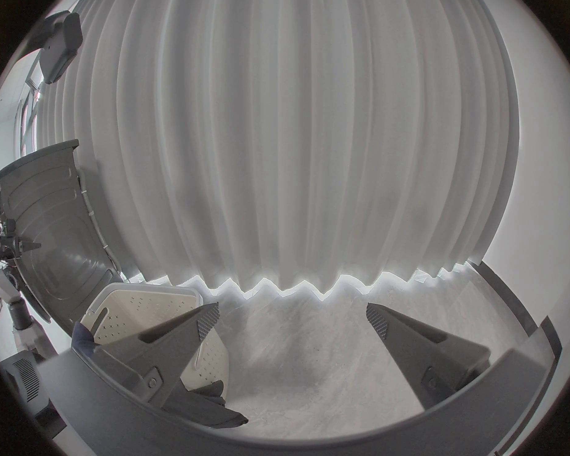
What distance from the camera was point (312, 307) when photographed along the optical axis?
2.267ft

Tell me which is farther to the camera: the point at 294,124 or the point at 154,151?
the point at 154,151

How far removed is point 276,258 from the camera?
0.689 m

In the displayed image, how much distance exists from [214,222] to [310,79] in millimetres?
615

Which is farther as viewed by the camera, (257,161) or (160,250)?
(160,250)

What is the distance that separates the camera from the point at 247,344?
21.38 inches

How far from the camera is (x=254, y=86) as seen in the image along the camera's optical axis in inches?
15.51

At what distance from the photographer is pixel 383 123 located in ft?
1.451

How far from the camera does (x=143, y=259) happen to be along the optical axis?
2.329 feet

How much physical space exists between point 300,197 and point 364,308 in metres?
0.593

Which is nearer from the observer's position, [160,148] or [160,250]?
[160,148]

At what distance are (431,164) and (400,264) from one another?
0.516 metres

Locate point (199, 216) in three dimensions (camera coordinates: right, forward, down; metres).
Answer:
(-0.329, 0.576, -0.043)

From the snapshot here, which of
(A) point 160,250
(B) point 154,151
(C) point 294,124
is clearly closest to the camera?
(C) point 294,124

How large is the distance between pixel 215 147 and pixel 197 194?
20.1 centimetres

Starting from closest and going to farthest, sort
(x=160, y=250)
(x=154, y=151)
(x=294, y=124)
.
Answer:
1. (x=294, y=124)
2. (x=154, y=151)
3. (x=160, y=250)

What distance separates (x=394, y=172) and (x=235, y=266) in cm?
72.3

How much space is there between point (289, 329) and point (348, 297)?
1.081 ft

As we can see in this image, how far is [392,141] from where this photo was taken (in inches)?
17.78

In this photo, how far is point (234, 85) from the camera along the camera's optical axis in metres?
0.361

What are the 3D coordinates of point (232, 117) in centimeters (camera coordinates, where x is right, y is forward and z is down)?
(-15.8, 40.9, -33.0)

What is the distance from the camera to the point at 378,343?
50.0 centimetres

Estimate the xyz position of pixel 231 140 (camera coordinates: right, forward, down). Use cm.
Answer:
(-16.4, 43.9, -26.8)
